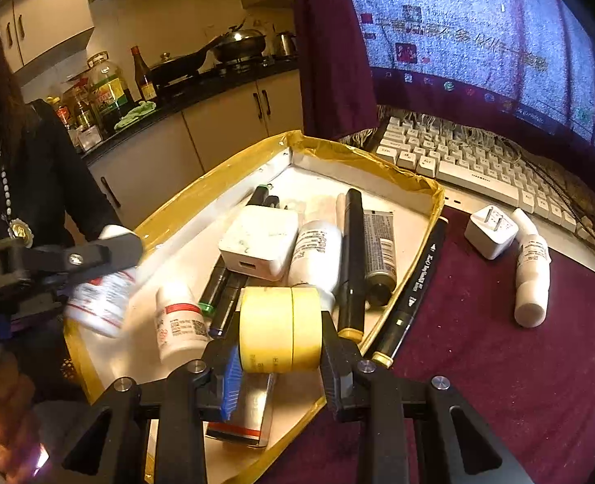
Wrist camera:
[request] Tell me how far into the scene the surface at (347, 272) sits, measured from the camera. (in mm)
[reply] approx. 158mm
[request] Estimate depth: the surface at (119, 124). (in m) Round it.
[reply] approx. 0.64m
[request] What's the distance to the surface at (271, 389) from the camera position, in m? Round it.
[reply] approx. 0.11m
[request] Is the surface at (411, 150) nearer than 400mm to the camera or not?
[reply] yes
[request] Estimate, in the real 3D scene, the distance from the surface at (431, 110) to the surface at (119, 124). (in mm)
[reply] approx. 905mm
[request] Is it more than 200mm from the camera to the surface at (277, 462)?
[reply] no
